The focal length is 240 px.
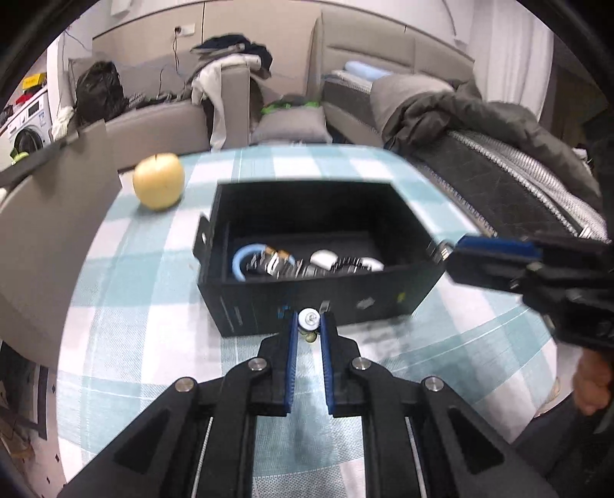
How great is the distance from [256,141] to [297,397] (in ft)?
4.67

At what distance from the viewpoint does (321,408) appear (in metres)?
0.14

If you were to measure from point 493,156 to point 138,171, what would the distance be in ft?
2.54

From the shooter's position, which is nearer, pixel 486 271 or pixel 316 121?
pixel 486 271

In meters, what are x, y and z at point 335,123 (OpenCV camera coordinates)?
(0.184, -0.886, 1.329)

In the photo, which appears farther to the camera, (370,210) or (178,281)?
(370,210)

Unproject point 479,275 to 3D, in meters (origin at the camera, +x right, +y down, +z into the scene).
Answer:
(0.084, 0.007, 0.092)

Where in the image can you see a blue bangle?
[242,261]

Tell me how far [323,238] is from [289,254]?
4.6 centimetres

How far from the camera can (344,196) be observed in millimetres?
231

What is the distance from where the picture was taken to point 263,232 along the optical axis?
0.812ft

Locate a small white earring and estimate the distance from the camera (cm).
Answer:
(308, 319), 11.9 cm

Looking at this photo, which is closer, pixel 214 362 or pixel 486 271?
pixel 486 271

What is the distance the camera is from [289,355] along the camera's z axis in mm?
85

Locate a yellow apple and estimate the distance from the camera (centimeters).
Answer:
[158,186], 24.0 centimeters

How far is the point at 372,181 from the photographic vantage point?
0.22 meters

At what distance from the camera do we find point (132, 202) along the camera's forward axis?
0.941 feet

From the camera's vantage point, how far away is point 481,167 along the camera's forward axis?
50.0cm

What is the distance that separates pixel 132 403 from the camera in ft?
0.40

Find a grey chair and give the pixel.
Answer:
(54,215)

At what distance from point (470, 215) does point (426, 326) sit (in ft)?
1.82

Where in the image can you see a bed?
(518, 184)
